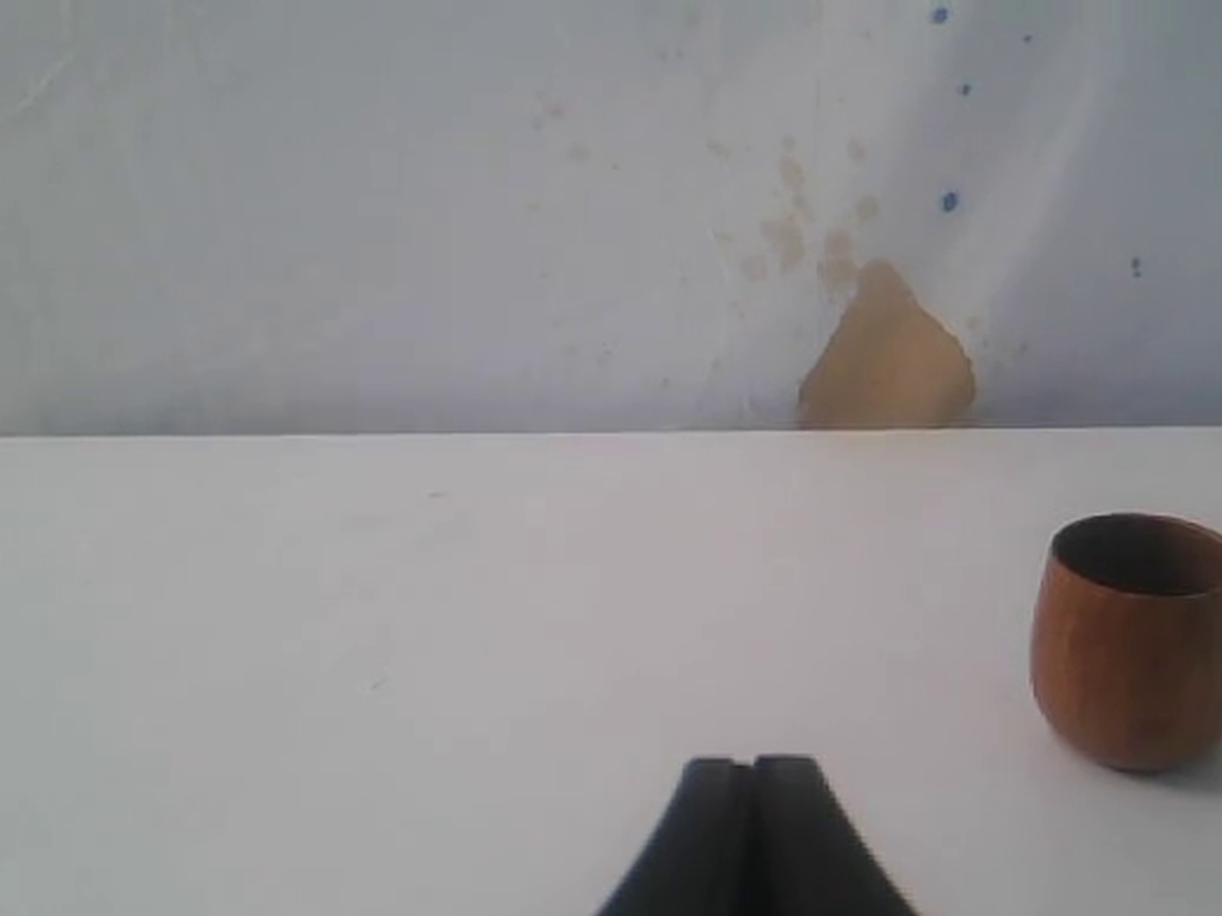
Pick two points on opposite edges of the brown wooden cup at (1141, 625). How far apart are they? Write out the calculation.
Actual span ≈ 9.4 cm
Edges: (1128, 770), (1151, 516)
Apparent span = √((1151 − 1128)² + (770 − 516)²) = 255 px
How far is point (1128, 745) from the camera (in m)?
0.389
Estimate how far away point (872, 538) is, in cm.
58.0
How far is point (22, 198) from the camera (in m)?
0.718
